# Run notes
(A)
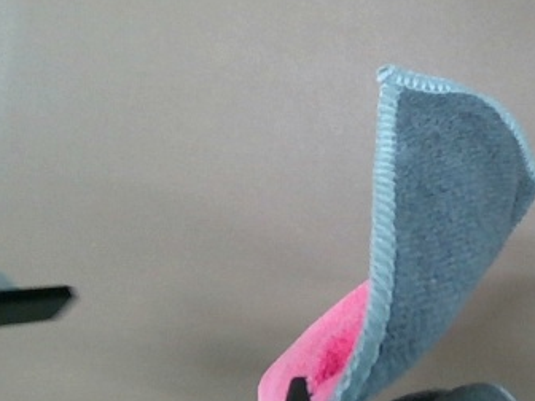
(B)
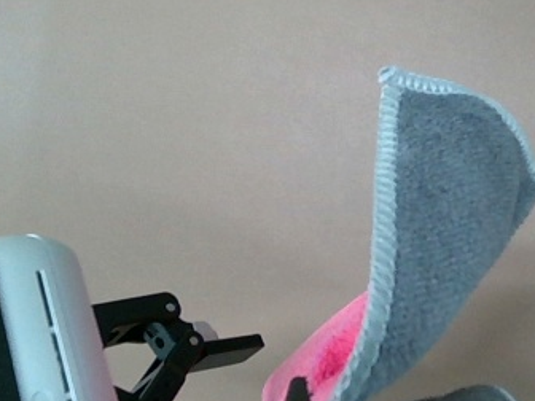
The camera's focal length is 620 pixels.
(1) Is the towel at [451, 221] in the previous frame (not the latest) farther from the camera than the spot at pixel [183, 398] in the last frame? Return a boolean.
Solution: false
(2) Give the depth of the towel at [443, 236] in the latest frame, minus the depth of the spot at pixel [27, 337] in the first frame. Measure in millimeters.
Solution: -421 mm
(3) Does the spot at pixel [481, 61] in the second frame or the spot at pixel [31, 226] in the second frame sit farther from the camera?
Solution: the spot at pixel [31, 226] in the second frame
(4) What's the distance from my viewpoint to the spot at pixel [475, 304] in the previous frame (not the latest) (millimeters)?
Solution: ~444 mm
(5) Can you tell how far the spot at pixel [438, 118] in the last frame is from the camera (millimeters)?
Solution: ~154 mm
